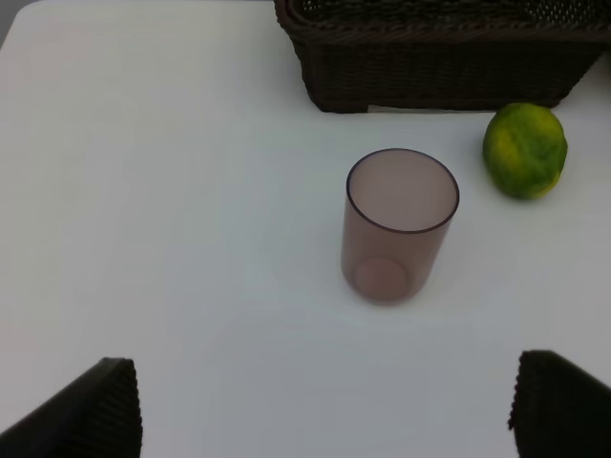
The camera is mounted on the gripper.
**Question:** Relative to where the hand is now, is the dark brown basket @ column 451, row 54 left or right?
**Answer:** Right!

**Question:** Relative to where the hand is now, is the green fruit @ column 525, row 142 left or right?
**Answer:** Right!

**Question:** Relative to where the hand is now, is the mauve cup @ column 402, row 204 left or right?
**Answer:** Right!

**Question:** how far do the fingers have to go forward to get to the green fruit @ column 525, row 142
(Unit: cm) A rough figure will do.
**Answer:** 32 centimeters or so.

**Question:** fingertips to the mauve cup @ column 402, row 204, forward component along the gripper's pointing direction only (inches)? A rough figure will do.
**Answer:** 10 inches more.

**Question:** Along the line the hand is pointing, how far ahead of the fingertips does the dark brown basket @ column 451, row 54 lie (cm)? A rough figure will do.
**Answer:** Around 38 centimeters forward.

